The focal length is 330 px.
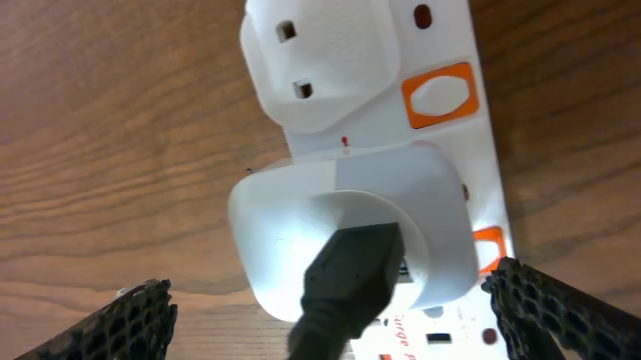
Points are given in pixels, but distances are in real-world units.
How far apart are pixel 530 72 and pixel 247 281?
158 mm

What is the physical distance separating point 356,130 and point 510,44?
0.197ft

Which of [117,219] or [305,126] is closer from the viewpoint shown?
[305,126]

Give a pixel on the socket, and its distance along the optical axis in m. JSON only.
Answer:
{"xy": [447, 45], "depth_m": 0.093}

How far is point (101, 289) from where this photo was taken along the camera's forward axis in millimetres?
219

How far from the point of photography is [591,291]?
0.404ft

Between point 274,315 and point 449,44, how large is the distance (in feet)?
0.313

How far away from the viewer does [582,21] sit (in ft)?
0.331

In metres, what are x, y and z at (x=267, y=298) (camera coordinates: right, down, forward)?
(-0.015, 0.036, 0.097)

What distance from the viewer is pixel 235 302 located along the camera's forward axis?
0.601ft

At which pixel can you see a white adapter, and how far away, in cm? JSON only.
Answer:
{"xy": [350, 220], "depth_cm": 7.8}

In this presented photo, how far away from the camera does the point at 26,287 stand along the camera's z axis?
0.248 meters

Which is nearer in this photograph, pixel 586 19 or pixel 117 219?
pixel 586 19

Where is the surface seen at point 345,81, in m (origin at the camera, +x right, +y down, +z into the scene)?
(0.008, -0.030, 0.099)

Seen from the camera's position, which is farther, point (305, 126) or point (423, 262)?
point (305, 126)

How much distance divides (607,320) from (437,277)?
3.1 cm

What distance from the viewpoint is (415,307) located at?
0.083m

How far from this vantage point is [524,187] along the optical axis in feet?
0.392

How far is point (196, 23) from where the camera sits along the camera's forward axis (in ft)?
0.464
